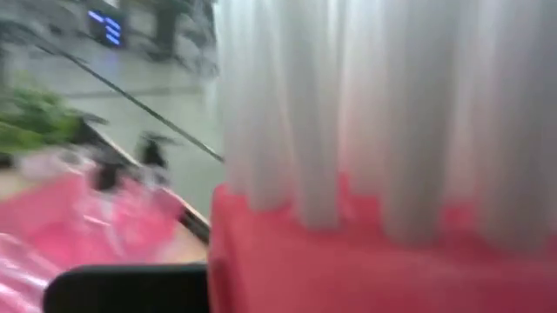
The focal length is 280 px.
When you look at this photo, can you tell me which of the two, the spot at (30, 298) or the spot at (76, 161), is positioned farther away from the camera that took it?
The spot at (76, 161).
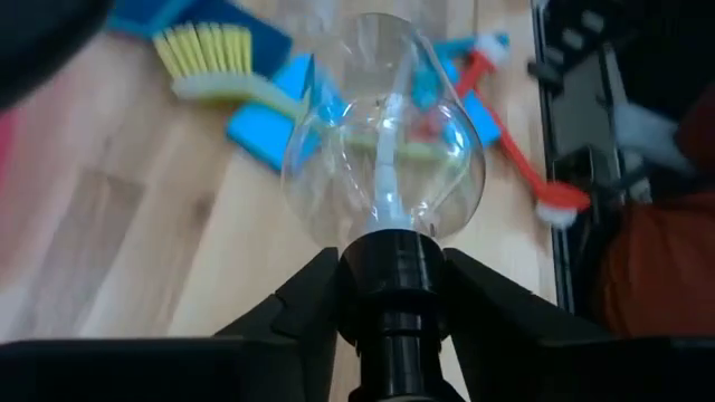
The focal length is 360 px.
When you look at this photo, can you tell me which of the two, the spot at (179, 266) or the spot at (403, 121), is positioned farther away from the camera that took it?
The spot at (179, 266).
